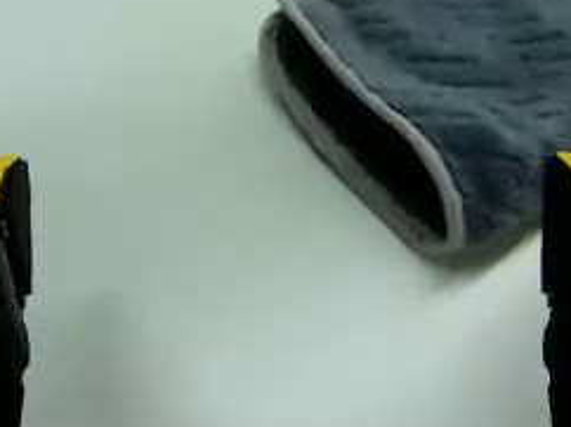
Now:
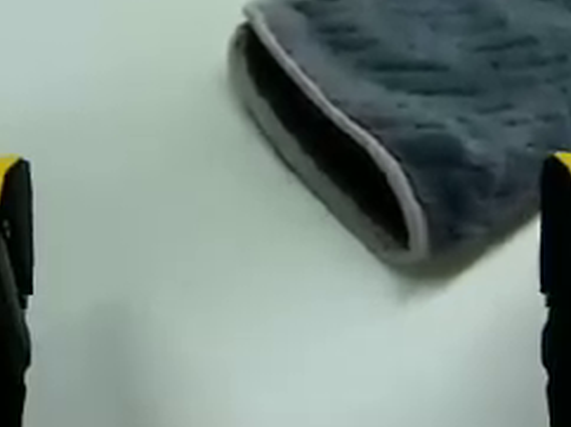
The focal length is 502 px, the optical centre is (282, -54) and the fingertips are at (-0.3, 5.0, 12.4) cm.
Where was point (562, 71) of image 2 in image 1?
out of view
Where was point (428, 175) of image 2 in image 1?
[465, 165]
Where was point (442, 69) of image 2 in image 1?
[472, 61]
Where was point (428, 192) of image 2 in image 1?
[466, 181]
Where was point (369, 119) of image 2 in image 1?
[407, 107]
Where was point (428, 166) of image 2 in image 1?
[465, 155]
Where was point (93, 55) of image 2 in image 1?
[114, 46]
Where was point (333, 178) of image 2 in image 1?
[367, 168]
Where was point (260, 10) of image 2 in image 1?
out of view
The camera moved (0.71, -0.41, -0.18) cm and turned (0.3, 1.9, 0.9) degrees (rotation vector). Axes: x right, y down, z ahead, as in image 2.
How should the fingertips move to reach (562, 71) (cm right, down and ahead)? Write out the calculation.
Same point in image 1: out of view, so can't triangulate
Depth by eye ≈ 20.0 cm
Right of the camera ≈ 12.9 cm
Down from the camera ≈ 5.8 cm
Offset = (right, down, depth) − fingertips = (12.9, 5.8, 20.0) − (-0.3, 5.0, 12.4) = (13.2, 0.8, 7.6) cm
Between the fingers? no
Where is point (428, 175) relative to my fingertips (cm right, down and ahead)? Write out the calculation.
Same point in image 1: (465, 165)
Lens distortion: too large to triangulate
Depth by eye ≈ 14.4 cm
Right of the camera ≈ 4.7 cm
Down from the camera ≈ 7.4 cm
Offset = (right, down, depth) − fingertips = (4.7, 7.4, 14.4) − (-0.3, 5.0, 12.4) = (5.0, 2.4, 2.0) cm
Between the fingers? no
